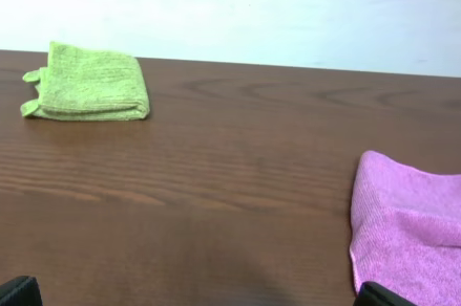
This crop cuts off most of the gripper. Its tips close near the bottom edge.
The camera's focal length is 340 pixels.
Tell me how far the end effector's fingertips are from the green cloth at pixel <90, 85>. -> 39.2 centimeters
Would lining up on the mauve cloth at pixel <440, 224> mean heading right? -> Yes
